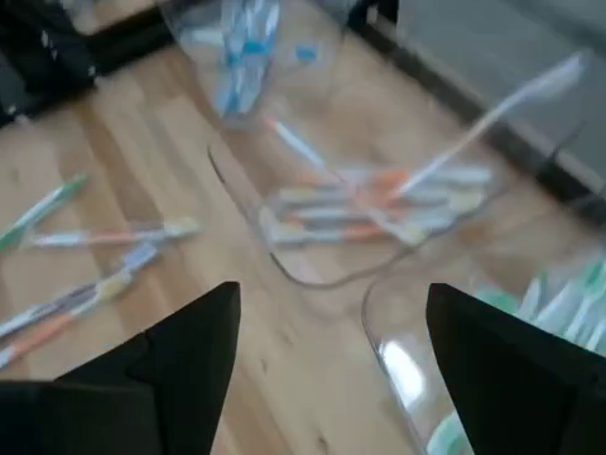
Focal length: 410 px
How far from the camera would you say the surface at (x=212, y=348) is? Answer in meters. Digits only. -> 0.082
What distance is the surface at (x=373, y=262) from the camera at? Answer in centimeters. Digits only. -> 37.5
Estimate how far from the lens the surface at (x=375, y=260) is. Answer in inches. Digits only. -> 14.8
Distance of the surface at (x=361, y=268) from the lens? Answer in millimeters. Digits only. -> 373
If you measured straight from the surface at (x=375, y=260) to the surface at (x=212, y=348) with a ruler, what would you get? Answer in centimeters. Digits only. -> 30.5
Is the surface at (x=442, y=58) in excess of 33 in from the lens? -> no
